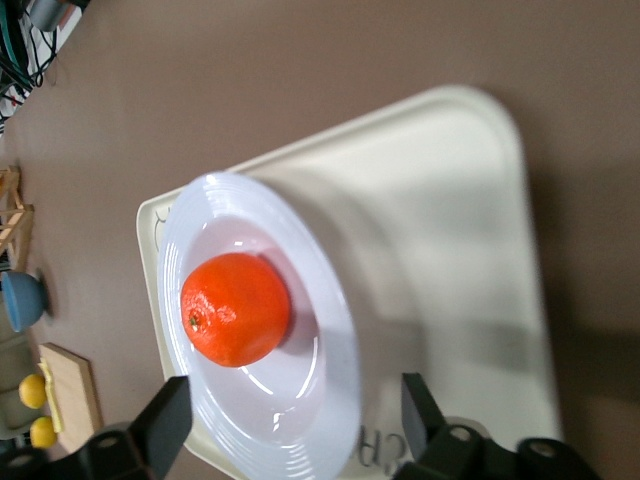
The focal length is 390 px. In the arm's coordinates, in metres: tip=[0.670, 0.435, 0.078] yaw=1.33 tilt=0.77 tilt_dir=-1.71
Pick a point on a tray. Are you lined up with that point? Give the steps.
Tray: at (410, 192)
Spot straight below the gripper: (399, 326)
Error right in the image ~ 0.004 m
Error up in the image ~ 0.076 m
Image right, in the arm's axes = (cos(yaw), sin(yaw)) = (cos(1.33), sin(1.33)) = (0.238, 0.971)
Image up, in the arm's axes = (-sin(yaw), cos(yaw)) = (-0.971, 0.238)
Move = error right * image right + error up * image up = 0.004 * (0.238, 0.971) + 0.076 * (-0.971, 0.238) = (-0.073, 0.022) m
New position = tip + move = (0.670, 0.435) + (-0.073, 0.022) = (0.597, 0.457) m
Length of the move = sqrt((-0.073)**2 + 0.022**2) = 0.076 m
Lined up (within 0.02 m)? 0.076 >= 0.02, so no
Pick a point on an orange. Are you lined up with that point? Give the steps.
Orange: at (234, 297)
Spot straight below the gripper: (399, 326)
Error right in the image ~ -0.093 m
Error up in the image ~ 0.009 m
Image right, in the arm's axes = (cos(yaw), sin(yaw)) = (cos(1.33), sin(1.33)) = (0.238, 0.971)
Image up, in the arm's axes = (-sin(yaw), cos(yaw)) = (-0.971, 0.238)
Move = error right * image right + error up * image up = -0.093 * (0.238, 0.971) + 0.009 * (-0.971, 0.238) = (-0.031, -0.088) m
New position = tip + move = (0.670, 0.435) + (-0.031, -0.088) = (0.639, 0.347) m
Length of the move = sqrt((-0.031)**2 + (-0.088)**2) = 0.093 m
Lined up (within 0.02 m)? 0.093 >= 0.02, so no
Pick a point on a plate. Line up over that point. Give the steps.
Plate: at (281, 414)
Spot straight below the gripper: (399, 326)
Error right in the image ~ -0.099 m
Error up in the image ~ -0.097 m
Image right, in the arm's axes = (cos(yaw), sin(yaw)) = (cos(1.33), sin(1.33)) = (0.238, 0.971)
Image up, in the arm's axes = (-sin(yaw), cos(yaw)) = (-0.971, 0.238)
Move = error right * image right + error up * image up = -0.099 * (0.238, 0.971) + (-0.097) * (-0.971, 0.238) = (0.071, -0.119) m
New position = tip + move = (0.670, 0.435) + (0.071, -0.119) = (0.741, 0.316) m
Length of the move = sqrt(0.071**2 + (-0.119)**2) = 0.139 m
Already lined up (within 0.02 m)? 0.139 >= 0.02, so no
